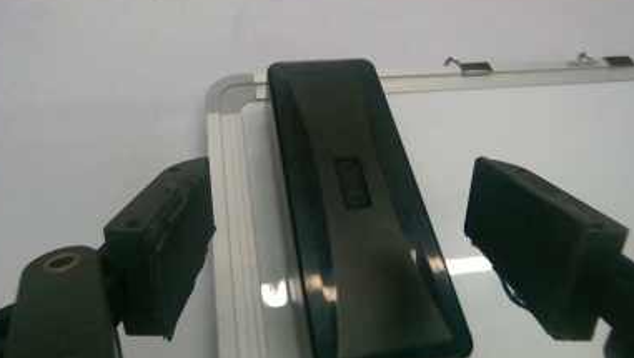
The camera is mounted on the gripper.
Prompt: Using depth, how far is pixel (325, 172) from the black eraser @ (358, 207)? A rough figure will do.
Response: 18 millimeters.

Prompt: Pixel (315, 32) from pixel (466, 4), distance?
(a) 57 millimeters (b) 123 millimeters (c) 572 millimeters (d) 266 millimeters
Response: b

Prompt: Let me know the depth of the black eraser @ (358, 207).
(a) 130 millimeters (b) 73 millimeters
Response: a

